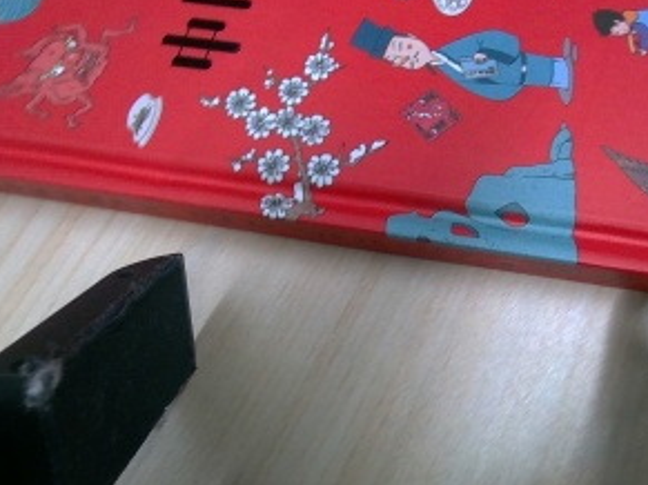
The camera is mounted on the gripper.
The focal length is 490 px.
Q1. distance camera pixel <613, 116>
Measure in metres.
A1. 0.097

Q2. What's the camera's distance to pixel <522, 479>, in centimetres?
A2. 8.4

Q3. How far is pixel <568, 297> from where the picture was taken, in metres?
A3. 0.094

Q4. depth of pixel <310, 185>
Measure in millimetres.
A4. 99

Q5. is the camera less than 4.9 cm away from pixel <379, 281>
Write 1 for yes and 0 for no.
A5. 0

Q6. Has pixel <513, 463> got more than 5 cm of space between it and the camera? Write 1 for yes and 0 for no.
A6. 1

